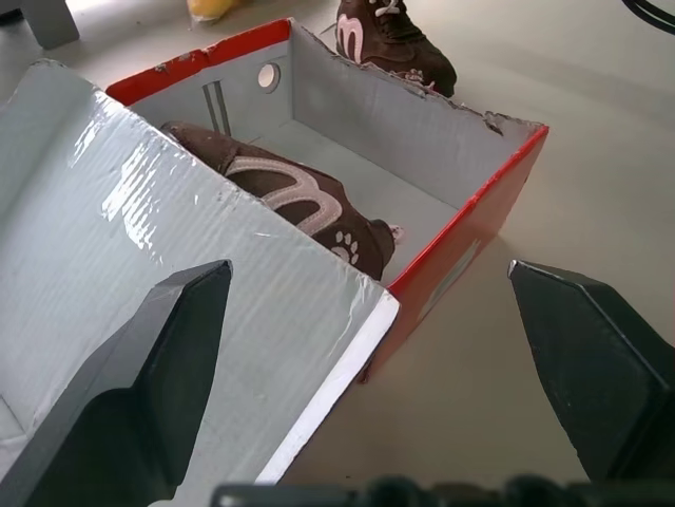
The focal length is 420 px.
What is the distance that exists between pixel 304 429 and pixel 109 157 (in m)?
0.129

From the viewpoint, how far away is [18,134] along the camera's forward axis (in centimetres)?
18.5

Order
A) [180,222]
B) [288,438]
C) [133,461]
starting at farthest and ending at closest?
[180,222]
[288,438]
[133,461]

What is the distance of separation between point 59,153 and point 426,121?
175mm

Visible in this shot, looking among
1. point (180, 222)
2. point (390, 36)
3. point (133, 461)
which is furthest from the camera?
point (390, 36)

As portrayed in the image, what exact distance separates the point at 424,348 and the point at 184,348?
0.127 metres

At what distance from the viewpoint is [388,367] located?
175 millimetres

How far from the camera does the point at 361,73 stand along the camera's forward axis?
0.774 feet

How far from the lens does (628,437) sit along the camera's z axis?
65mm

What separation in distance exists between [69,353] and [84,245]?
0.039 meters

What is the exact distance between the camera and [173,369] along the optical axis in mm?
68

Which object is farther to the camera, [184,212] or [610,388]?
[184,212]

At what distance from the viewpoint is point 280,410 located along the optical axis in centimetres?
11.1

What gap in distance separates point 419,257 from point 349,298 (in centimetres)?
3.3

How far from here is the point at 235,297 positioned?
0.410ft

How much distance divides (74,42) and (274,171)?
1.010 feet

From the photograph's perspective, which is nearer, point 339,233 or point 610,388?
point 610,388

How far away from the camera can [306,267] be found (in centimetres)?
12.0

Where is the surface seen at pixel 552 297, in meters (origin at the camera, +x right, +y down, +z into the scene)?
(0.045, 0.009, 0.086)

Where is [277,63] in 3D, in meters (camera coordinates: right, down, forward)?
(-0.039, -0.123, 0.266)

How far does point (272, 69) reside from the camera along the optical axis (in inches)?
10.42

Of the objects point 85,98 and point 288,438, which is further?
point 85,98

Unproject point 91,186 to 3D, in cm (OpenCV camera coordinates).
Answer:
(-9.7, -2.7, 16.1)
